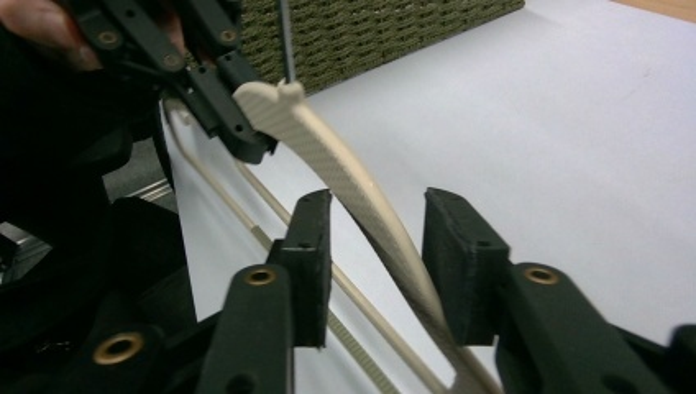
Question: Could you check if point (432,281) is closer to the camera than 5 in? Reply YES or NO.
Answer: YES

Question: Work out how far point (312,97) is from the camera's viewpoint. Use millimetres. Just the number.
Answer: 367

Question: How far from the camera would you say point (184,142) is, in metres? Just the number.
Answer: 0.359

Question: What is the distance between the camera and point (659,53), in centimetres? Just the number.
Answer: 31.3

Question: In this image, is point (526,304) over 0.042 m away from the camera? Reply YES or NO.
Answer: YES

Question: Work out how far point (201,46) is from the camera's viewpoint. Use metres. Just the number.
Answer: 0.168

